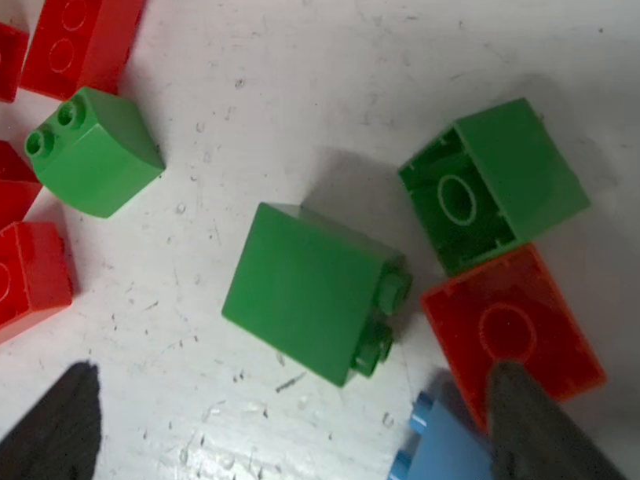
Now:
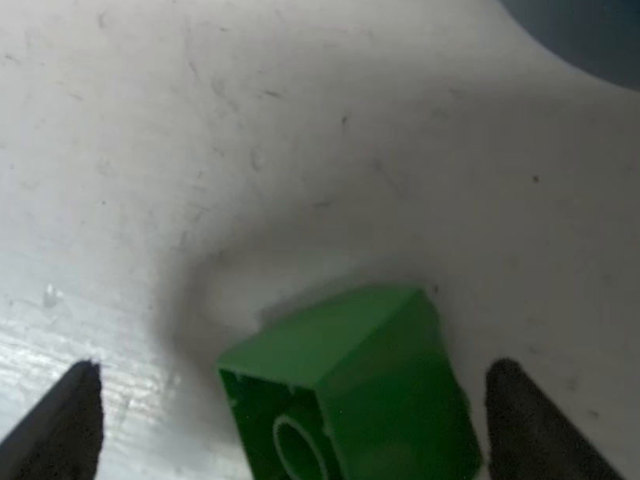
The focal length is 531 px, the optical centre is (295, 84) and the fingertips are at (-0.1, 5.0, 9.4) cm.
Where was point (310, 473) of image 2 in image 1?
[464, 209]
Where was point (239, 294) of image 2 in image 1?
[405, 143]
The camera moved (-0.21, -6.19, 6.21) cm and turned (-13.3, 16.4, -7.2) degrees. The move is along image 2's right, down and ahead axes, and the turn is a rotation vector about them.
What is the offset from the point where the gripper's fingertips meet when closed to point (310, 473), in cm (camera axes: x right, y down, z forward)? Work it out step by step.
Same point in image 1: (464, 209)
Lens distortion: small
With the camera's turn undone = (464, 209) rotated by (13.3, -16.4, 7.2) degrees = (296, 90)
Disparity in y = 90 - 473 = -383 px
Pixels from centre = 90 - 84 = 6 px
Depth = (focal length × move down - pixels from centre × move ahead) / disparity = (531 × (-6.19) - 6 × 6.21) / (-383) = (-3286.89 - 37.26) / (-383) = -3324.15 / (-383) = 8.7 cm
Right of the camera ≈ 0.2 cm
Down from the camera ≈ 6.0 cm
Offset = (right, down, depth) - fingertips = (0.2, 6.0, 8.7) - (-0.1, 5.0, 9.4) = (0.3, 1.0, -0.7) cm
Is that point where the fingertips would close? yes
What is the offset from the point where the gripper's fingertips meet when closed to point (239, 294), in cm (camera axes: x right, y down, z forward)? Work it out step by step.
Same point in image 1: (405, 143)
Lens distortion: small
With the camera's turn undone = (405, 143) rotated by (13.3, -16.4, 7.2) degrees = (251, 22)
Disparity in y = 22 - 294 = -272 px
Pixels from centre = 22 - 84 = -62 px
Depth = (focal length × move down - pixels from centre × move ahead) / disparity = (531 × (-6.19) - (-62) × 6.21) / (-272) = (-3286.89 - (-385.02)) / (-272) = -2901.87 / (-272) = 10.7 cm
Right of the camera ≈ -1.1 cm
Down from the camera ≈ 4.0 cm
Offset = (right, down, depth) - fingertips = (-1.1, 4.0, 10.7) - (-0.1, 5.0, 9.4) = (-1.0, -1.0, 1.3) cm
Is that point where the fingertips would close? no
